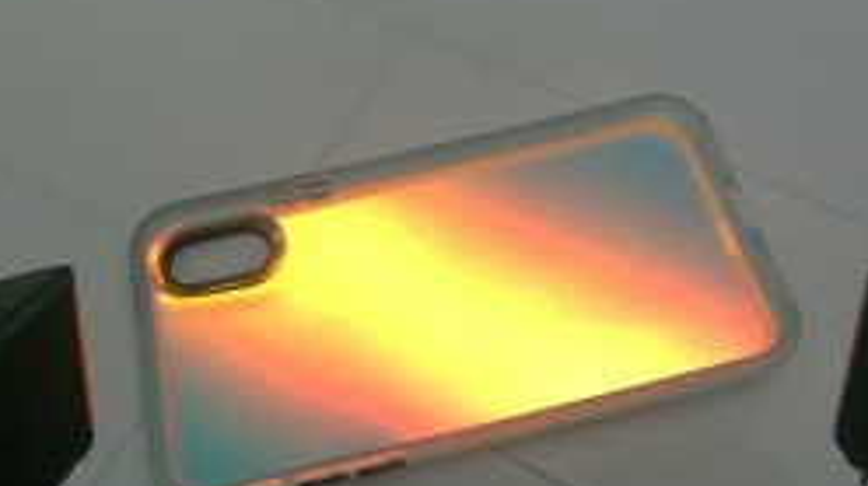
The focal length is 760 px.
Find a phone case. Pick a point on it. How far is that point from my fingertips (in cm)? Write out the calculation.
Where the fingertips would meet: at (450, 299), depth ~ 11.2 cm
Phone case: at (509, 281), depth ~ 18.8 cm
Ahead = object depth - fingertip depth = 18.8 - 11.2 = 7.6 cm
Right of the fingertips ~ 2.0 cm
Down from the fingertips ~ 0.0 cm
Distance = sqrt(ahead**2 + right**2 + down**2) = sqrt(7.6**2 + 2.0**2 + 0.0**2) = 7.9 cm
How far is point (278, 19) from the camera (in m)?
0.227
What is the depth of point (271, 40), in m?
0.224
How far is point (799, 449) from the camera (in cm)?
16.8
